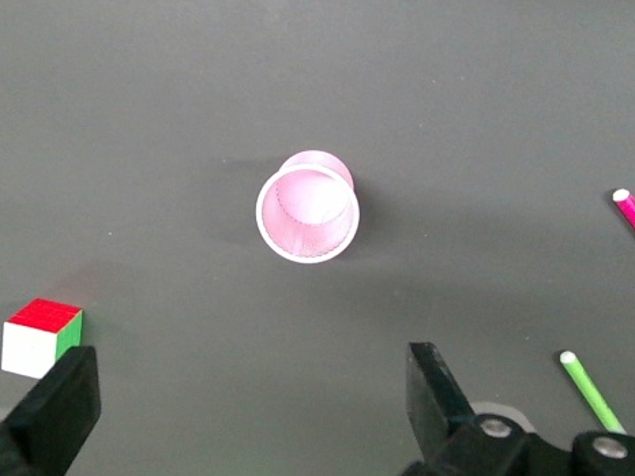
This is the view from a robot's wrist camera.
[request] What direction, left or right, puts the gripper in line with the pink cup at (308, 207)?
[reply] right
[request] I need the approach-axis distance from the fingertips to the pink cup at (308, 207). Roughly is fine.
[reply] 38 cm
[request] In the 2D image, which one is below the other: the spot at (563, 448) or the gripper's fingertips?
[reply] the spot at (563, 448)
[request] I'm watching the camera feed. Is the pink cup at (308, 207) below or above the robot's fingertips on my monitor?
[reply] above
